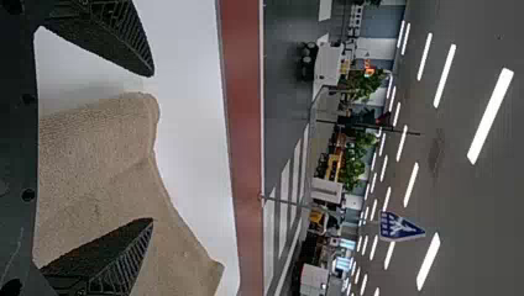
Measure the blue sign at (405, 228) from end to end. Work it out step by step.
Physical size ≈ 45.3 cm
Edge pixels: (379, 225), (422, 230)
Apparent size = √((422 - 379)² + (230 - 225)²) = 43 px
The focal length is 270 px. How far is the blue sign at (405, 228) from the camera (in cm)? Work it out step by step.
Distance = focal length × physical size / apparent size = 270 × 45.3 / 43 = 284.4 cm
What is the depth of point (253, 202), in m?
3.643
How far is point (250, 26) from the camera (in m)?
2.648
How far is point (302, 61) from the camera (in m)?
5.014
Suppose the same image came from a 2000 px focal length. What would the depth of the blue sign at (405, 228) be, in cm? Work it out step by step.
Distance = focal length × physical size / apparent size = 2000 × 45.3 / 43 = 2107.0 cm
